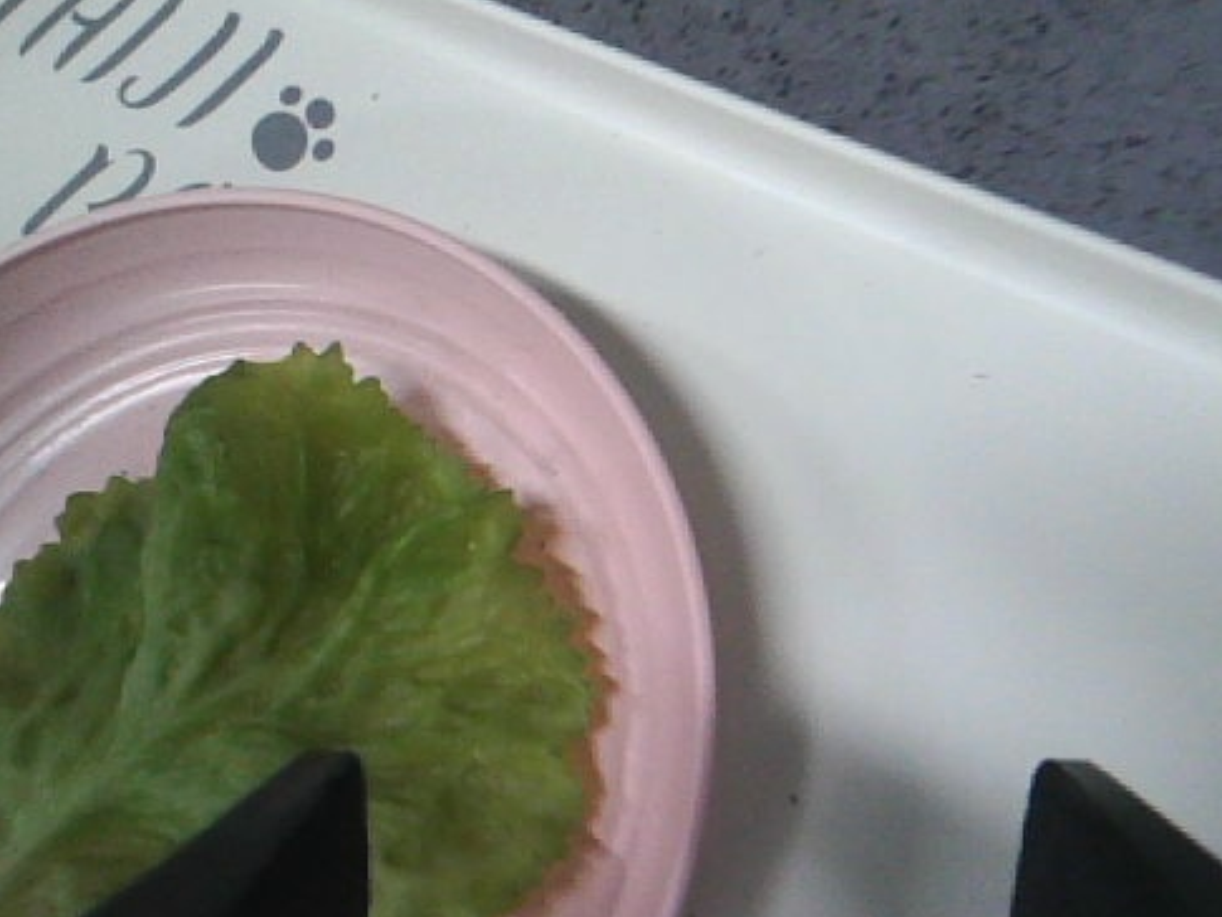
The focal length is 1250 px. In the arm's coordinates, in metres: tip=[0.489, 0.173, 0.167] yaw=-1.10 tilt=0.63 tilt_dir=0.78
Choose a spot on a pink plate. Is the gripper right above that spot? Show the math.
Pink plate: pixel (44, 374)
Where the gripper would land: (807, 842)
Error right in the picture ≈ -0.155 m
Error up in the picture ≈ 0.090 m
Picture right, in the arm's axes = (cos(yaw), sin(yaw)) = (cos(-1.10), sin(-1.10)) = (0.454, -0.891)
Picture up, in the arm's axes = (-sin(yaw), cos(yaw)) = (0.891, 0.454)
Move = error right × picture right + error up × picture up = -0.155 × (0.454, -0.891) + 0.090 × (0.891, 0.454) = (0.010, 0.179) m
New position = tip + move = (0.489, 0.173) + (0.010, 0.179) = (0.499, 0.352) m
Distance to move = √(0.010² + 0.179²) = 0.179 m
Lined up (within 0.02 m)? 0.179 ≥ 0.02, so no
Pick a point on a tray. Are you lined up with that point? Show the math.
Tray: pixel (1036, 495)
Where the gripper would land: (807, 842)
Error right in the picture ≈ 0.041 m
Error up in the picture ≈ 0.061 m
Picture right, in the arm's axes = (cos(yaw), sin(yaw)) = (cos(-1.10), sin(-1.10)) = (0.454, -0.891)
Picture up, in the arm's axes = (-sin(yaw), cos(yaw)) = (0.891, 0.454)
Move = error right × picture right + error up × picture up = 0.041 × (0.454, -0.891) + 0.061 × (0.891, 0.454) = (0.073, -0.009) m
New position = tip + move = (0.489, 0.173) + (0.073, -0.009) = (0.562, 0.164) m
Distance to move = √(0.073² + (-0.009)²) = 0.074 m
Lined up (within 0.02 m)? 0.074 ≥ 0.02, so no
